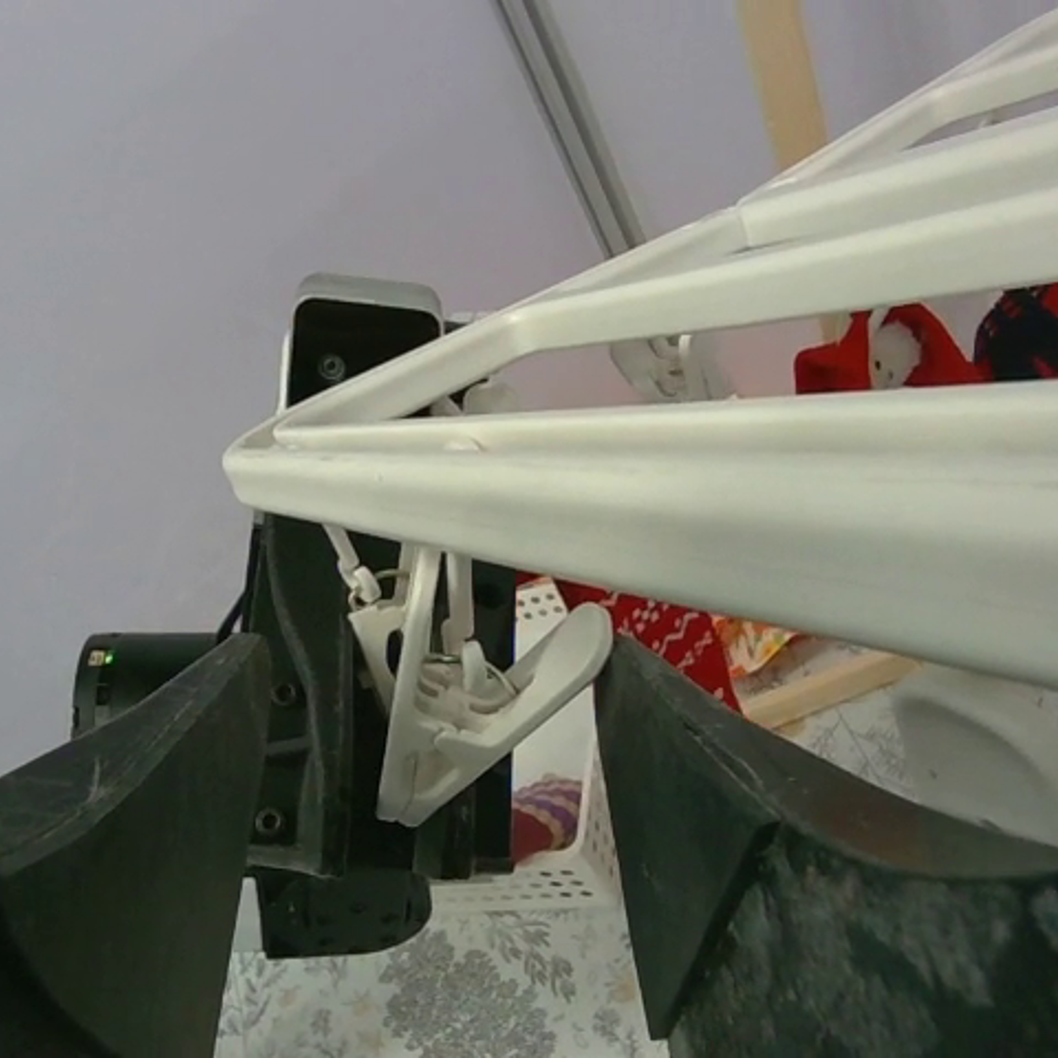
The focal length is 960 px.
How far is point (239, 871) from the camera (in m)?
0.124
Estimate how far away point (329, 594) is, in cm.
22.2
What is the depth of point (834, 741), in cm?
63.6
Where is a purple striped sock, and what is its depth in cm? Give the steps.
Position in the image: (552, 805)
Edges: (546, 776), (546, 849)
Apparent span = 849 - 776 = 73 px
Actual span: about 4.9 cm
Depth = focal length * actual span / apparent span = 960 * 4.9 / 73 = 64.4 cm
